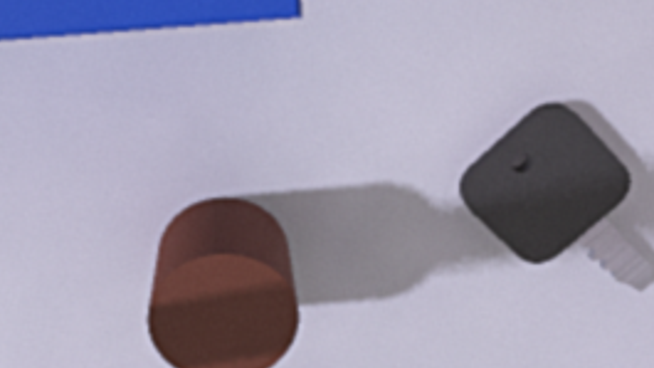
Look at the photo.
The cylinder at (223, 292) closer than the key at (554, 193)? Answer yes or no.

Yes

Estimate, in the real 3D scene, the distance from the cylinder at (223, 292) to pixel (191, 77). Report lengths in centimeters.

3.8 cm

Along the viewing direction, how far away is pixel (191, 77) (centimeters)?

13.3 cm

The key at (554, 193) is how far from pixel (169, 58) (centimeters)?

7.6 cm

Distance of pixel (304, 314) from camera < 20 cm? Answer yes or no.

Yes

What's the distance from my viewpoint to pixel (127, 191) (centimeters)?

14.0 cm

